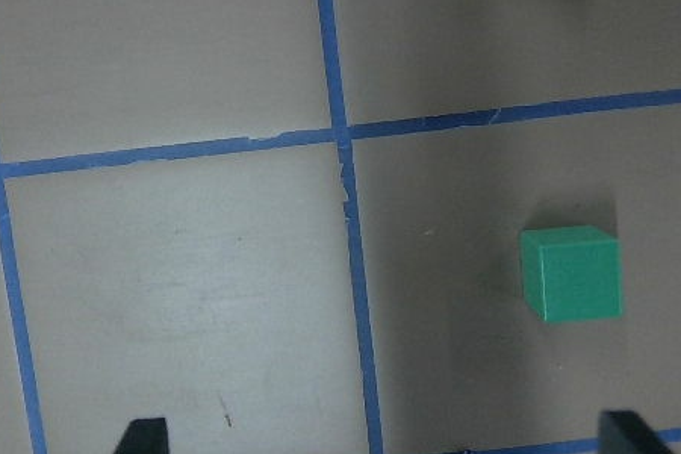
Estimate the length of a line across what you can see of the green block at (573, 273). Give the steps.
True span ≈ 6.1 cm
Opposite edges: (522, 276), (620, 271)
Span in pixels = √((620 − 522)² + (276 − 271)²) = 98 px
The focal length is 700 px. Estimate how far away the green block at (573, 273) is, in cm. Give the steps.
Distance from the camera = focal length × true span ÷ span in pixels = 700 × 6.1 ÷ 98 = 43.6 cm
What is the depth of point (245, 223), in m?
0.48
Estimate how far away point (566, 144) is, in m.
0.47
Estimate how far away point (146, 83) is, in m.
0.47
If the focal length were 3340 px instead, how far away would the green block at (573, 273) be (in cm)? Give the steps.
Distance from the camera = focal length × true span ÷ span in pixels = 3340 × 6.1 ÷ 98 = 207.9 cm
